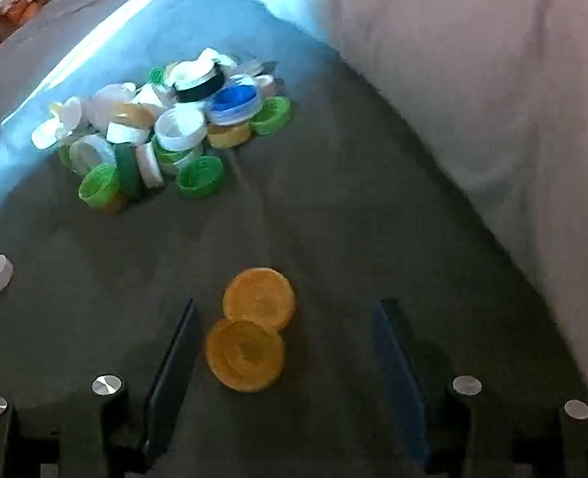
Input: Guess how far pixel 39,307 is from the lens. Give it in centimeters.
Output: That's 20.4 cm.
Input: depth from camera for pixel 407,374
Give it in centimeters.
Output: Close to 8.0 cm.
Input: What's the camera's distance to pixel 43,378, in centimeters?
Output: 17.3 cm or so.
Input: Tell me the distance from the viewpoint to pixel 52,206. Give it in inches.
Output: Maybe 10.3 in.
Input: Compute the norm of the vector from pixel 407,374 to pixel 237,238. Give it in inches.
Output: approx 5.5 in
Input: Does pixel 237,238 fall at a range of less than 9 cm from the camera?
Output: Nope
